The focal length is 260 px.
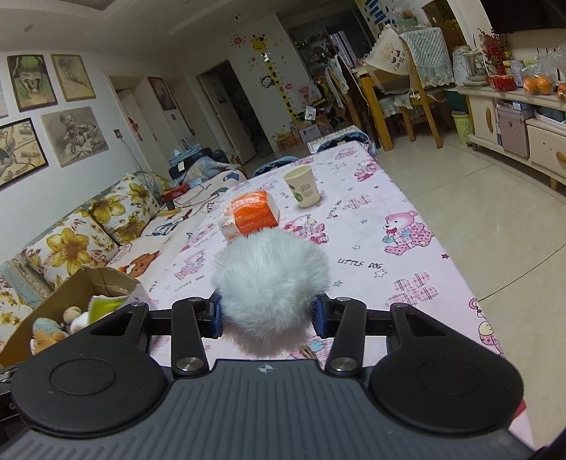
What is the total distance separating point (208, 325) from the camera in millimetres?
98

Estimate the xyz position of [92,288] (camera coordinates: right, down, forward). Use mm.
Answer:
(-307, 103, 389)

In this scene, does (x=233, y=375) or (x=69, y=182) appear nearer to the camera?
(x=233, y=375)

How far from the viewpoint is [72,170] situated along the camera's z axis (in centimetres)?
135.9

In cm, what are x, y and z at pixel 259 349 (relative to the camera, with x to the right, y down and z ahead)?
(-0.4, 5.4, 11.3)

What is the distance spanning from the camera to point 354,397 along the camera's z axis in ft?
0.152

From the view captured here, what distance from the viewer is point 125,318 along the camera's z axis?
0.264ft

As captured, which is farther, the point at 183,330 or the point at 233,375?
the point at 183,330

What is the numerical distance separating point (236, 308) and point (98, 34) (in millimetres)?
2757

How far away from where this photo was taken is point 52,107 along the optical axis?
4.061ft

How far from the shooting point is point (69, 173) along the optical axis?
1329 mm

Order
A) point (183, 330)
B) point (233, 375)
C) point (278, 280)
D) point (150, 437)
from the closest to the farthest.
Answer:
1. point (150, 437)
2. point (233, 375)
3. point (183, 330)
4. point (278, 280)

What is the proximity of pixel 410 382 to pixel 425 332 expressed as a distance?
32mm

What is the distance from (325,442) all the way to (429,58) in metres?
1.960

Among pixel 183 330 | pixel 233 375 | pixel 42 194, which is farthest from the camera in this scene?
pixel 42 194

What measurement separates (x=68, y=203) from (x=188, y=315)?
167.3 centimetres

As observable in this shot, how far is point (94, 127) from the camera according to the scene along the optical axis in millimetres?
1643

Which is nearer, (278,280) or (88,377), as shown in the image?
(88,377)

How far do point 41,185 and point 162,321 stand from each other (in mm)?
1619

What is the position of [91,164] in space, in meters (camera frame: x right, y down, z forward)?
(-1.239, -0.459, 1.557)

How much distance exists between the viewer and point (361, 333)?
73 millimetres

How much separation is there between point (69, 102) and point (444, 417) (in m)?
2.262

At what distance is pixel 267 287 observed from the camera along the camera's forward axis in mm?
115
